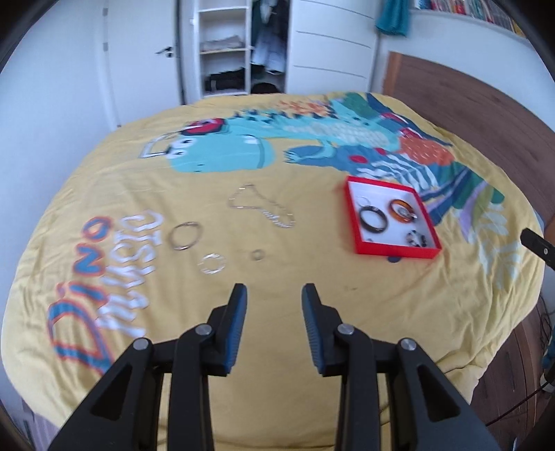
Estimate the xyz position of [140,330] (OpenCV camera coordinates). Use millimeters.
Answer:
(-205, 147, 255)

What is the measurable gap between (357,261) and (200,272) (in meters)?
0.281

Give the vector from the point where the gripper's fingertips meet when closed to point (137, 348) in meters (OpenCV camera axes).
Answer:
(-0.052, 0.009, -0.070)

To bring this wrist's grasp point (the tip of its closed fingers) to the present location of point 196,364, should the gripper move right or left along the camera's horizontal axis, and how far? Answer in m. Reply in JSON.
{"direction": "left", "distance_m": 0.026}

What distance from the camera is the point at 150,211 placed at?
42.8cm

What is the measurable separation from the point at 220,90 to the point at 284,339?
1758 millimetres

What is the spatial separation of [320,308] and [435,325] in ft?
1.144

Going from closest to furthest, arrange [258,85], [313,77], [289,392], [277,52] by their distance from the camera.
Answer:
[289,392] < [277,52] < [313,77] < [258,85]

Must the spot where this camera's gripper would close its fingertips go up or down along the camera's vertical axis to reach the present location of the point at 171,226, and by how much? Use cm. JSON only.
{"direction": "up", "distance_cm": 5.2}

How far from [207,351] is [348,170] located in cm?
59.0

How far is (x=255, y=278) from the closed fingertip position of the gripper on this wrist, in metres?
0.219

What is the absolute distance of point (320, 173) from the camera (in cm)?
53.9

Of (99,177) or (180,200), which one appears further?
(99,177)

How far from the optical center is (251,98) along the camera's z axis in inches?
40.16

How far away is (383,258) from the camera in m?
0.374

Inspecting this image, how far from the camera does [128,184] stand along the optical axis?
1.616 ft

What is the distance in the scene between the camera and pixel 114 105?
1455 mm

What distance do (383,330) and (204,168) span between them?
559 mm

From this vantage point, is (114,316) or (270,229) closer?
(114,316)

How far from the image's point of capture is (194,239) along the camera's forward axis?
391mm

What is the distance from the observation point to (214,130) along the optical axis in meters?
0.717

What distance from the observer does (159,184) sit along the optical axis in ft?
1.624

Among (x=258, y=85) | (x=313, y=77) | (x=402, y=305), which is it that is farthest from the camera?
(x=258, y=85)

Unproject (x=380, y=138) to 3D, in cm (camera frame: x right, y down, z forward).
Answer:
(44.3, -40.2, 75.1)

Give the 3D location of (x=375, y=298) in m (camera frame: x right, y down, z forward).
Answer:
(0.170, 0.109, 0.321)

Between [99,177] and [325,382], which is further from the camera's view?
[99,177]

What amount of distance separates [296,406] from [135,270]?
0.346 m
